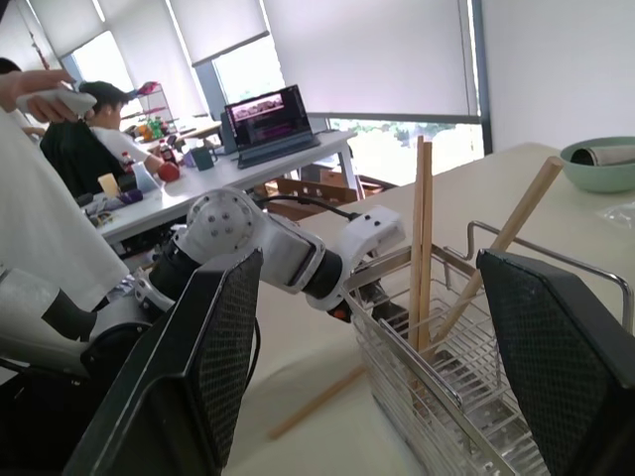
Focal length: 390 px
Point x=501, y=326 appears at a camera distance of 90 mm.
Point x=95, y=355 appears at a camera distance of 313 mm.
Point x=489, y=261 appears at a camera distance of 95 mm.
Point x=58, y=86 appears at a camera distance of 724 mm.
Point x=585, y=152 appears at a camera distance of 628 mm.
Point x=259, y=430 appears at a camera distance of 375 mm.
